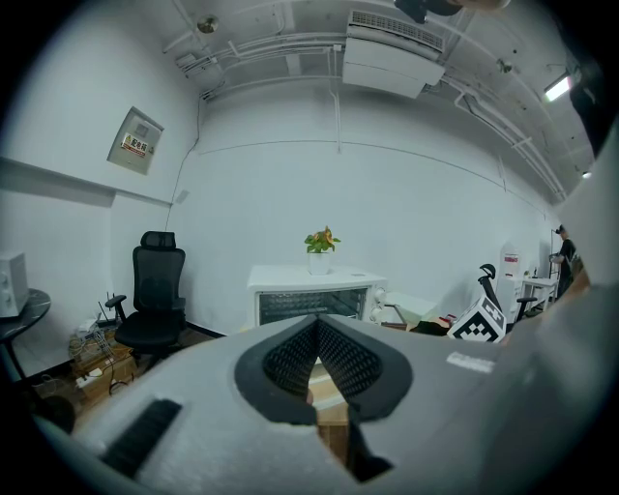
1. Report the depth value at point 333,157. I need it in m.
1.23m
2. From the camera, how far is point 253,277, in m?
0.35m
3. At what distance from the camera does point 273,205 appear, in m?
1.26m
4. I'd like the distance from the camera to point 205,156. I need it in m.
1.32m
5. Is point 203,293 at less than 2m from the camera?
yes
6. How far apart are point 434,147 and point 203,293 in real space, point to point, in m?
3.01m
